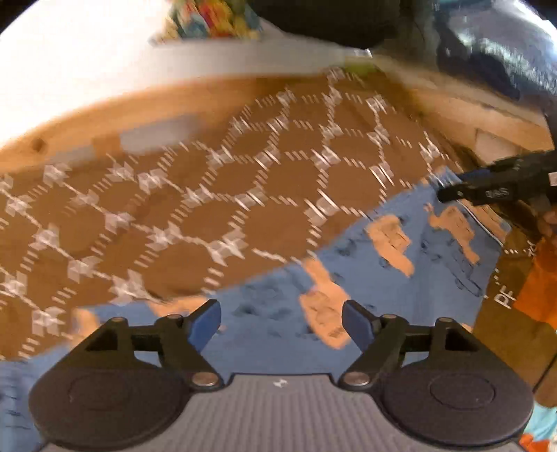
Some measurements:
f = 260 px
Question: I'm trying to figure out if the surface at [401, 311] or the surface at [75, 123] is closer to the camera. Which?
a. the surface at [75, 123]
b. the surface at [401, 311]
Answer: b. the surface at [401, 311]

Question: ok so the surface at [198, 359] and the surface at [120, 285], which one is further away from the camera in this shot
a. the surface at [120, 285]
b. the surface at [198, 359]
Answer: a. the surface at [120, 285]

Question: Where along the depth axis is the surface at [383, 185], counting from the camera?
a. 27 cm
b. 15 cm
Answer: a. 27 cm

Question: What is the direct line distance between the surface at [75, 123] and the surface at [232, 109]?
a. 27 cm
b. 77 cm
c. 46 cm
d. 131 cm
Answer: a. 27 cm

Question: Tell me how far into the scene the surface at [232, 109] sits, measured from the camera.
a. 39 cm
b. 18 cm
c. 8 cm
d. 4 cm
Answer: a. 39 cm

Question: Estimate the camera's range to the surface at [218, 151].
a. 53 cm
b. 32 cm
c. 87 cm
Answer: b. 32 cm

